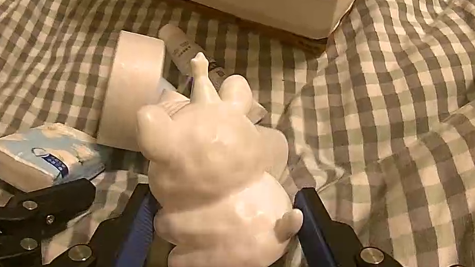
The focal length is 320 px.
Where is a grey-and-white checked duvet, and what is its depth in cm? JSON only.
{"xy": [466, 118], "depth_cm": 13.5}
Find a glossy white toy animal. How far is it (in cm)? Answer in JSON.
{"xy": [227, 216], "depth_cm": 10.2}
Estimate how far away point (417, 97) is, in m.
0.179
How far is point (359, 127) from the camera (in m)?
0.186
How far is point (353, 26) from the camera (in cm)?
24.0
